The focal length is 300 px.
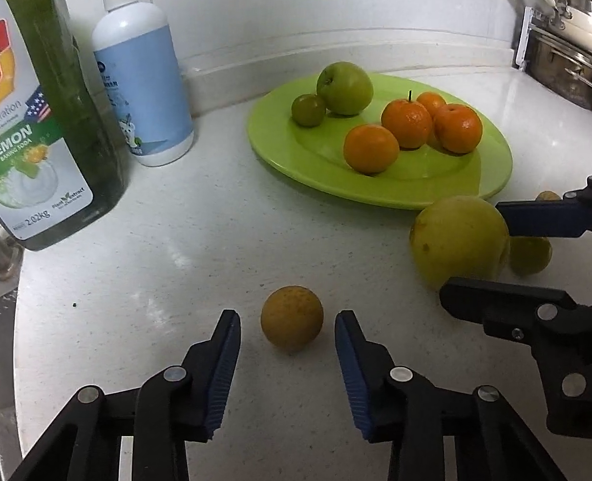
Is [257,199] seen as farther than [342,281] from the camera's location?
Yes

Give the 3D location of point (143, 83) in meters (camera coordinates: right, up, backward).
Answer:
(-0.106, 0.111, -0.170)

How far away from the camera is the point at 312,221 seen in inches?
6.99

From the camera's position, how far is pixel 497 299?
8.7cm

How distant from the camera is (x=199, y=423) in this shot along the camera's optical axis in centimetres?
6.1

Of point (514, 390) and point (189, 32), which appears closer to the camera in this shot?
point (514, 390)

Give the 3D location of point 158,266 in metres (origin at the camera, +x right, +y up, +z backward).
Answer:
(-0.079, -0.015, -0.160)

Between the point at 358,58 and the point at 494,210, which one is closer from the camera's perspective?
the point at 494,210

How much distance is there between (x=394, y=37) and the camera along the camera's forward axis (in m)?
0.336

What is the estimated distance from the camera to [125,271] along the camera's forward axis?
0.159 meters

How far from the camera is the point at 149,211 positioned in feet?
0.633

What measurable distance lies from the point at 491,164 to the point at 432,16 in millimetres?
334

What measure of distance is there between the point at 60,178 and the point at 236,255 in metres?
0.132

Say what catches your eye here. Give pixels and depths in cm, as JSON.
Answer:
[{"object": "small fruit", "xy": [292, 318], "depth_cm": 11.4}]

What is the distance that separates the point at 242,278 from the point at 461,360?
117 millimetres

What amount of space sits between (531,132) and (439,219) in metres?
0.288

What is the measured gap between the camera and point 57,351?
0.122m

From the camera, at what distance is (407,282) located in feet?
0.479
